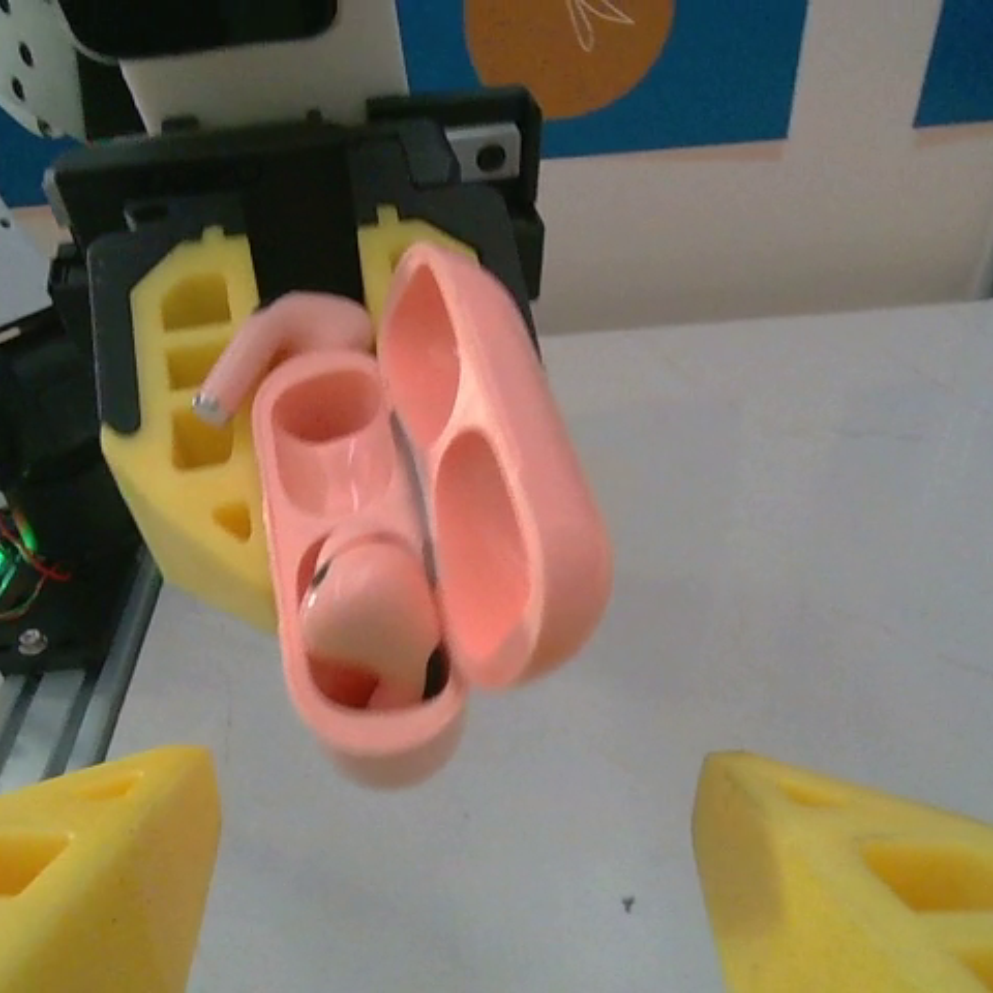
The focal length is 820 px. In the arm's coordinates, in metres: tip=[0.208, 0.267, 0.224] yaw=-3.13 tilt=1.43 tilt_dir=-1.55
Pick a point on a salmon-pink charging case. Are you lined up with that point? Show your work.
Salmon-pink charging case: at (487, 497)
Where the gripper would land if it went straight down: (456, 787)
Error right in the image ≈ 0.004 m
Error up in the image ≈ 0.017 m
Image right, in the arm's axes = (cos(yaw), sin(yaw)) = (cos(-3.13), sin(-3.13)) = (-1.000, -0.012)
Image up, in the arm's axes = (-sin(yaw), cos(yaw)) = (0.012, -1.000)
Move = error right × image right + error up × image up = 0.004 × (-1.000, -0.012) + 0.017 × (0.012, -1.000) = (-0.004, -0.017) m
Target = tip + move = (0.208, 0.267) + (-0.004, -0.017) = (0.204, 0.250) m
Distance to move = √((-0.004)² + (-0.017)²) = 0.017 m
Lined up (within 0.02 m)? 0.017 < 0.02, so yes
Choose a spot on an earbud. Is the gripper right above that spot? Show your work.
Earbud: at (305, 321)
Where the gripper would land if it went straight down: (456, 787)
Error right in the image ≈ -0.021 m
Error up in the image ≈ 0.057 m
Image right, in the arm's axes = (cos(yaw), sin(yaw)) = (cos(-3.13), sin(-3.13)) = (-1.000, -0.012)
Image up, in the arm's axes = (-sin(yaw), cos(yaw)) = (0.012, -1.000)
Move = error right × image right + error up × image up = -0.021 × (-1.000, -0.012) + 0.057 × (0.012, -1.000) = (0.022, -0.057) m
Target = tip + move = (0.208, 0.267) + (0.022, -0.057) = (0.230, 0.210) m
Distance to move = √(0.022² + (-0.057)²) = 0.061 m
Lined up (within 0.02 m)? 0.061 ≥ 0.02, so no
